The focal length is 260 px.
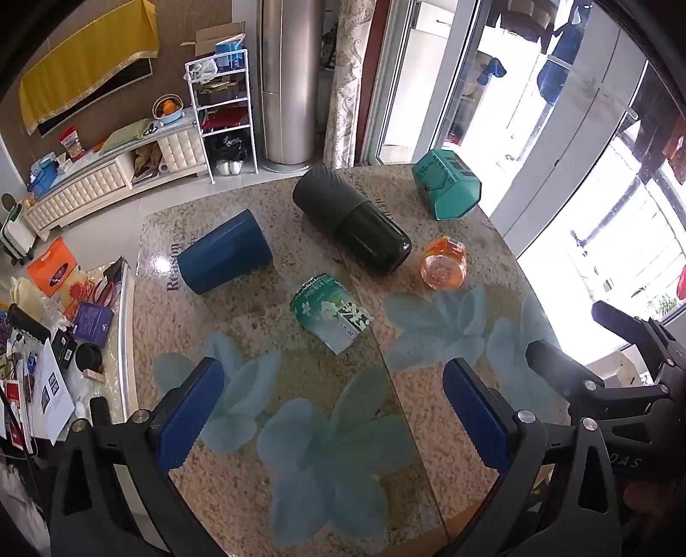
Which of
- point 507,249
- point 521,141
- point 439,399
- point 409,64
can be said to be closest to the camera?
point 439,399

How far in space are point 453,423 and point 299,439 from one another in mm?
189

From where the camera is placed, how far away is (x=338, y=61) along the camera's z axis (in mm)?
1009

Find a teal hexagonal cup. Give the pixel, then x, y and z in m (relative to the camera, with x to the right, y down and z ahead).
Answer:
[446, 184], at (0.171, -0.158, 0.369)

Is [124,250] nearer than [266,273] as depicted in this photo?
No

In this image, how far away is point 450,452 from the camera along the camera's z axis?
25.6 cm

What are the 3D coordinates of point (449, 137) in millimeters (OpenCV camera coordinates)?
(853, -1123, 1649)

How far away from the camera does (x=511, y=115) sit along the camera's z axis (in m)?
1.592

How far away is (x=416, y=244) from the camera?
40.5 cm

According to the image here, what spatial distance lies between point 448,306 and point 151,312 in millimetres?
428

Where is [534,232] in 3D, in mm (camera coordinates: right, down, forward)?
(601, -159, 626)

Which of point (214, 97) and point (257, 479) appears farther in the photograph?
point (214, 97)

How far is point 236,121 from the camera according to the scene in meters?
1.236

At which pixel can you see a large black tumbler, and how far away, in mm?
[350,219], 329 mm

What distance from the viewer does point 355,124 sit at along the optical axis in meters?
1.361

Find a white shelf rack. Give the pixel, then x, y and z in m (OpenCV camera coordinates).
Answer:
(223, 112), at (-0.731, -1.111, 1.306)

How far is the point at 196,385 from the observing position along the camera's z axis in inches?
3.39

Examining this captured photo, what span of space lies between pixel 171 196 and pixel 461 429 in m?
1.860

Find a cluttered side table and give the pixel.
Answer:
[64, 343]

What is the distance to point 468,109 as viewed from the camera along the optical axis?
4.664 ft

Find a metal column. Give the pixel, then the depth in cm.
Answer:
(287, 82), 109.8 cm

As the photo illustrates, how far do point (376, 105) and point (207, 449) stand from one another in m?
1.713

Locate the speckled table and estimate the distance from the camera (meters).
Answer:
[335, 377], 0.295 meters
